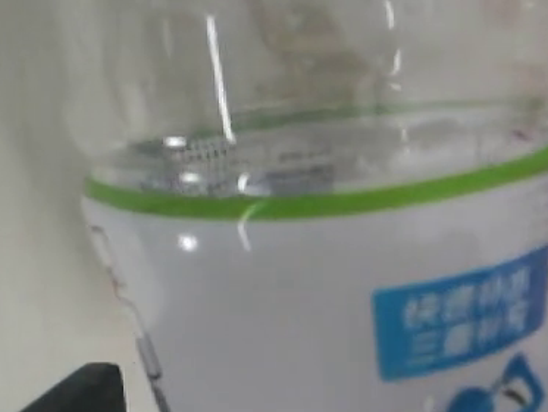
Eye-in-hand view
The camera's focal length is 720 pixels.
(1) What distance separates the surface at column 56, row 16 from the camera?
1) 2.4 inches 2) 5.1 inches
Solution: 2) 5.1 inches
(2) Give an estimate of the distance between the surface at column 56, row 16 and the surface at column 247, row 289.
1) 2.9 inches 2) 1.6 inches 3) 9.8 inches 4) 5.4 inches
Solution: 1) 2.9 inches
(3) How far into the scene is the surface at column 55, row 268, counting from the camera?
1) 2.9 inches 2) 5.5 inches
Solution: 2) 5.5 inches
